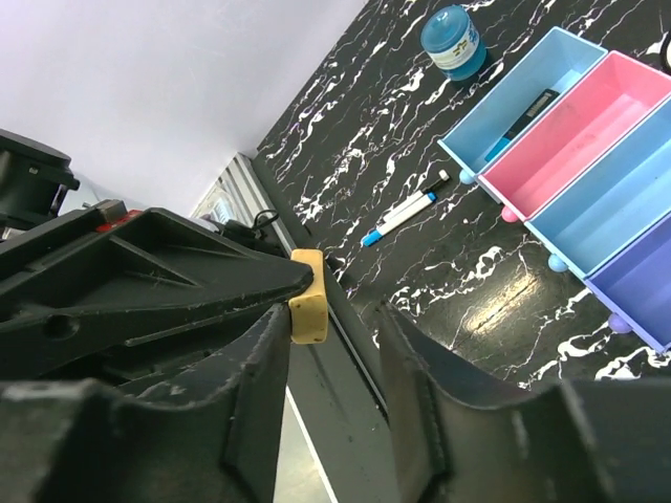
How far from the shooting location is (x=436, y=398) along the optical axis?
2.66 inches

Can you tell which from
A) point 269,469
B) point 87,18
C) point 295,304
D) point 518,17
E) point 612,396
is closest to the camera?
point 612,396

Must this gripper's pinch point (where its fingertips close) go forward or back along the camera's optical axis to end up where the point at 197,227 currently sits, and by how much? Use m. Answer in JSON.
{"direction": "forward", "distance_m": 0.019}

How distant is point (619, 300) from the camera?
1.272ft

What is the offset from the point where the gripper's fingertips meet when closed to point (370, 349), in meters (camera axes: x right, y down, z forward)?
(0.044, 0.108, 0.408)

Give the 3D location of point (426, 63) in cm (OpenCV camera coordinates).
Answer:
(13.3, -29.6, 62.7)

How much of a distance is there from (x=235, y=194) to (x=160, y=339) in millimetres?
742

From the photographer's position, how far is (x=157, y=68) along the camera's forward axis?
0.717m

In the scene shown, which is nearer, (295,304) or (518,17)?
(295,304)

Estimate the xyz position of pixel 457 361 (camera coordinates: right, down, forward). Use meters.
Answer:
(0.026, 0.023, 0.091)

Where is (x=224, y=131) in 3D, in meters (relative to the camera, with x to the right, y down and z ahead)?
(-0.240, -0.260, 0.855)

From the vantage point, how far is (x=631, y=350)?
376 mm

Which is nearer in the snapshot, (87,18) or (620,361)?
(620,361)

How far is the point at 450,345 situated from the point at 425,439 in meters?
0.442

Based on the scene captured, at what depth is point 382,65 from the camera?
688mm

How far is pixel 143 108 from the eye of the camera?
75.3 cm

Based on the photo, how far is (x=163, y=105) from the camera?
76.4 centimetres

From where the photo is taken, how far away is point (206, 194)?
94.2cm

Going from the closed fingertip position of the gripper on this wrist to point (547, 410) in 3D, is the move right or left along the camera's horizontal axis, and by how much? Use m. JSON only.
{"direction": "right", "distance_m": 0.019}

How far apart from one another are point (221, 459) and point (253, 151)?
0.909 m

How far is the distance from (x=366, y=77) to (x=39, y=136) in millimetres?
580

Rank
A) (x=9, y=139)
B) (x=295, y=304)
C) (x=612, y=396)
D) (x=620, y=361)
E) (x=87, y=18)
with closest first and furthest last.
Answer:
(x=612, y=396) → (x=295, y=304) → (x=620, y=361) → (x=9, y=139) → (x=87, y=18)

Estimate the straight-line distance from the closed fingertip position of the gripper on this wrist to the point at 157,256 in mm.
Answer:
77

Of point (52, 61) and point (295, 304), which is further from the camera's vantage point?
point (52, 61)

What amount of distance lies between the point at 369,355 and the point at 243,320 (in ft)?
1.369

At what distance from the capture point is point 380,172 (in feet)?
2.066

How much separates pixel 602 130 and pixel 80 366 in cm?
50.6
